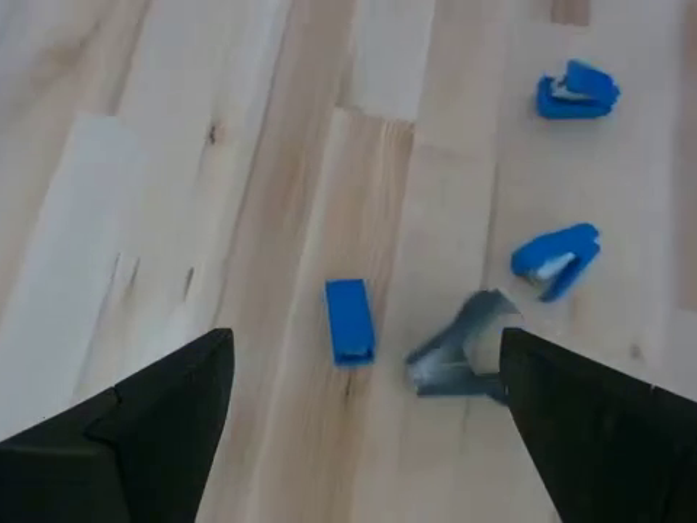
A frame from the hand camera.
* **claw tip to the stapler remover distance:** 4.2 inches.
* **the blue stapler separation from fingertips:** 3.5 inches.
